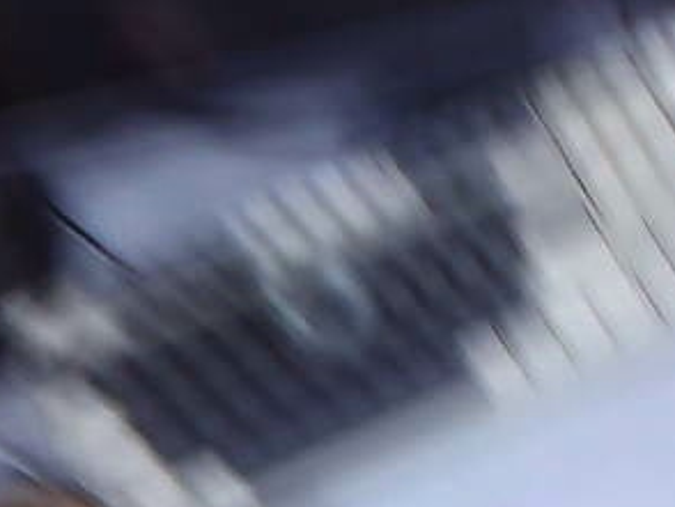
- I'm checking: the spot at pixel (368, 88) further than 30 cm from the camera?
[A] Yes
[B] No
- A
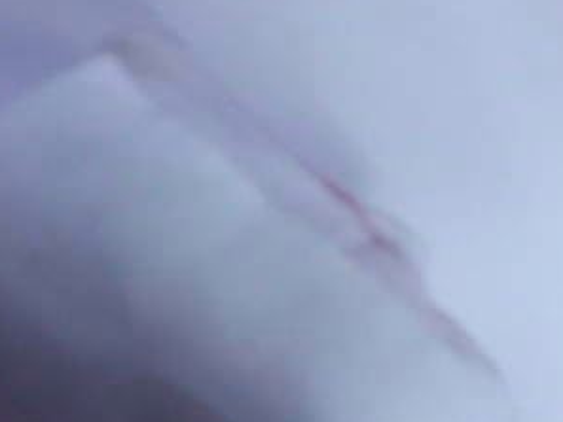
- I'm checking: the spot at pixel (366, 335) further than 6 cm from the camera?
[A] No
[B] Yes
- B
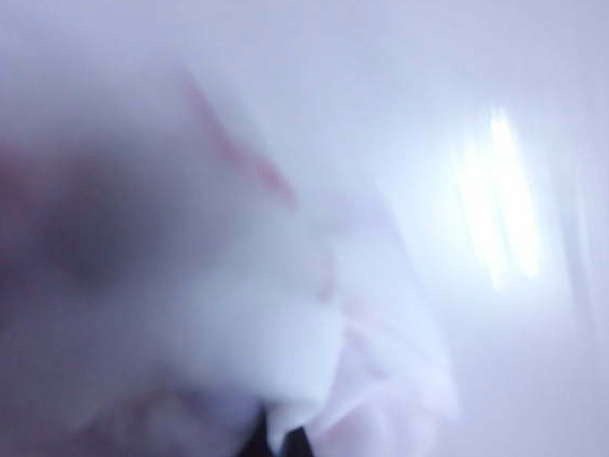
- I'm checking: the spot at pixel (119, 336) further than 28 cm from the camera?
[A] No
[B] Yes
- A
